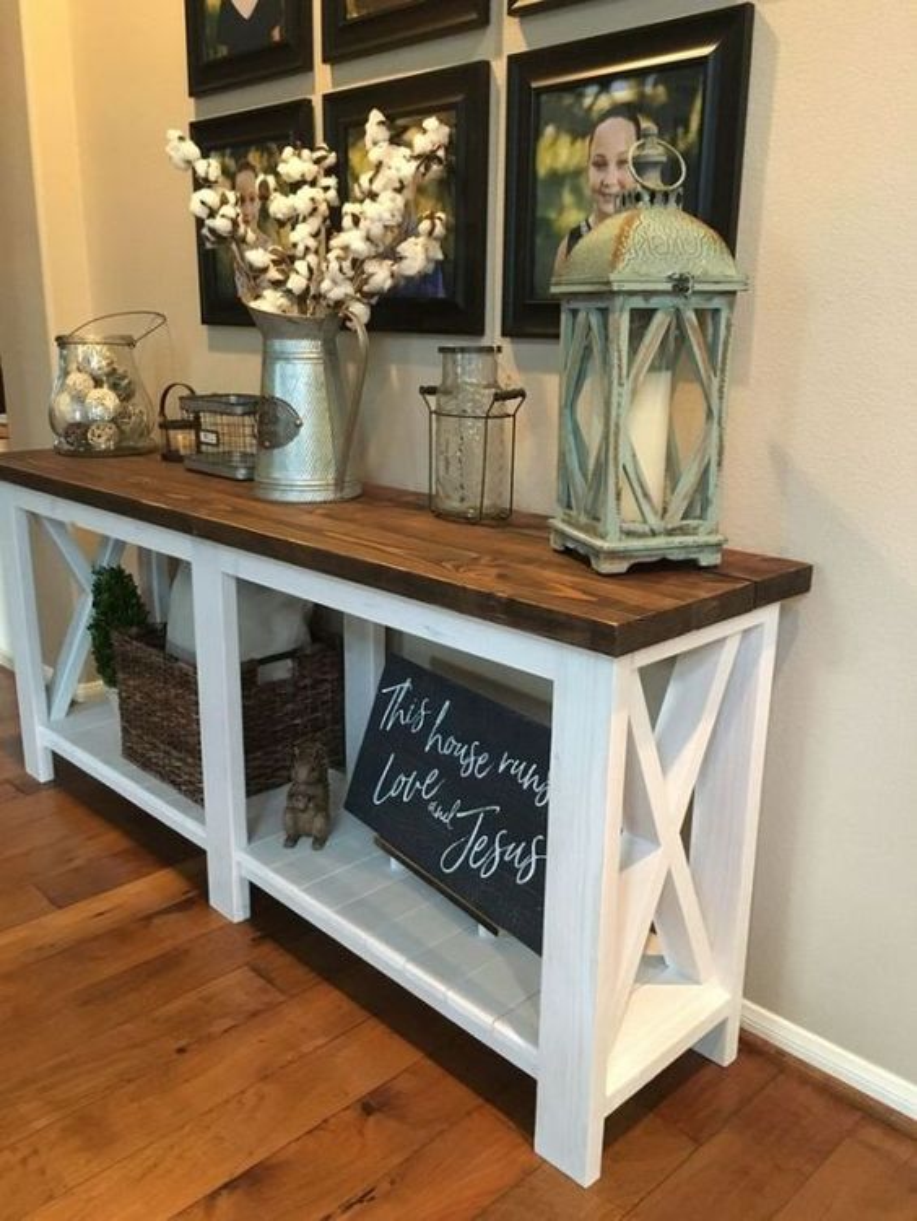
Q1. From where this photo was taken, how far away is the framed photo of woman at x=438, y=194? Measure in m. Number only.
A1. 2.64

Q2. What's the depth of pixel x=501, y=1026 in this frame? Measure in m. Number only.
A2. 2.30

Q3. how far is it the distressed green lantern at x=643, y=379 to pixel x=301, y=182
Measure in m. Number only.
A3. 0.84

Q4. distance from camera to the woven wicker basket at x=262, y=711? Measure in m. Number only.
A4. 2.92

Q5. What is the depth value of the cotton stem arrangement at x=306, y=221? Measure in m. Number only.
A5. 2.61

